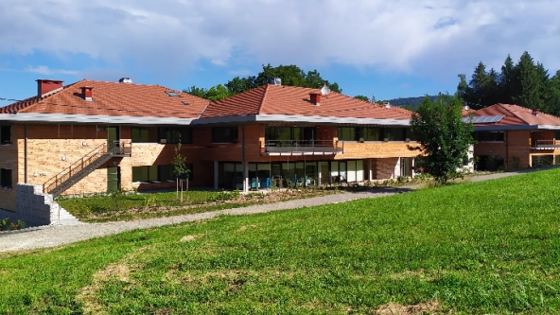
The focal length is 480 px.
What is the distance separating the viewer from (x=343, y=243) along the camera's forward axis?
11.5m

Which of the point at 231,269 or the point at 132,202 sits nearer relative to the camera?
the point at 231,269

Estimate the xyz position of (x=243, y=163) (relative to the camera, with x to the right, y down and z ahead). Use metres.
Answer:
(-2.42, 0.37, 31.90)

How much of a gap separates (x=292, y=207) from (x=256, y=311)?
15.7 m

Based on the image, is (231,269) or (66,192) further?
(66,192)

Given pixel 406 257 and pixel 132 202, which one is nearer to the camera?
pixel 406 257

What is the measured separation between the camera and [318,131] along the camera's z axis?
115ft

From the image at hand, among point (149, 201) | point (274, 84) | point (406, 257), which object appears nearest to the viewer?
point (406, 257)

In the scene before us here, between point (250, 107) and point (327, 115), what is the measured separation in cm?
558

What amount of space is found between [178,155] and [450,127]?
53.8 ft

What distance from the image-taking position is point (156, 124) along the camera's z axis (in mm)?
32419

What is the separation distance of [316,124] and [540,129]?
25.4 m

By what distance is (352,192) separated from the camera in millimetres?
30180

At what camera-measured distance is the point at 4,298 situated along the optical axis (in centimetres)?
975

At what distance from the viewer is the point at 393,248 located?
10.4 m

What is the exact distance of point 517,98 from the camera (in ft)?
252

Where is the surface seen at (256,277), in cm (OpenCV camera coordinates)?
(-45, 234, 941)

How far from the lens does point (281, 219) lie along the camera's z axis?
16.6m

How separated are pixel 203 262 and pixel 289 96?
26187 millimetres

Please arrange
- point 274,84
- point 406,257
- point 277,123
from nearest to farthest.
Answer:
point 406,257, point 277,123, point 274,84

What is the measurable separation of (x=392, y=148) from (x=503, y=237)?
29101 millimetres

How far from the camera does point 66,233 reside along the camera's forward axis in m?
19.4

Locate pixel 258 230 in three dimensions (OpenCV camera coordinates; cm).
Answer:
(-65, 221, 1465)
